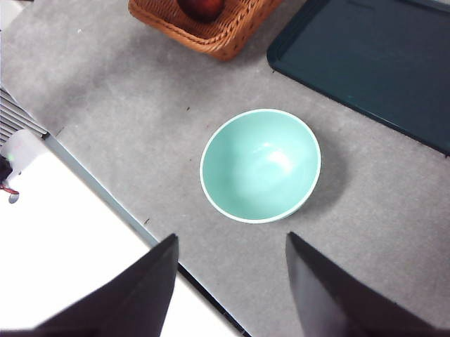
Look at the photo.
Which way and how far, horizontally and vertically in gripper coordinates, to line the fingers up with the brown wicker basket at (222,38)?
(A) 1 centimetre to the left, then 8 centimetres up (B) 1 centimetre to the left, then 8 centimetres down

A

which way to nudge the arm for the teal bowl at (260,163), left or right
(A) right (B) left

A

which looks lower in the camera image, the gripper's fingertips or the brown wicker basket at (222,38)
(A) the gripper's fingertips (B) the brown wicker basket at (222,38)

A

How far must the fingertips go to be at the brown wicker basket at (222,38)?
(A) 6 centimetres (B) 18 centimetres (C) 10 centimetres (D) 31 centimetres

D

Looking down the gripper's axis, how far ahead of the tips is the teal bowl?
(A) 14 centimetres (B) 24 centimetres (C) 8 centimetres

B

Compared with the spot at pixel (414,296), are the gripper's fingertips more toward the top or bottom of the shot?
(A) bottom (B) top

B

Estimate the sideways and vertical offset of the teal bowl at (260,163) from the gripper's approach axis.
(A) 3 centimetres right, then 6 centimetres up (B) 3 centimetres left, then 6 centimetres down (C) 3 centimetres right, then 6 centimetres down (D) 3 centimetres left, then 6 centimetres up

C

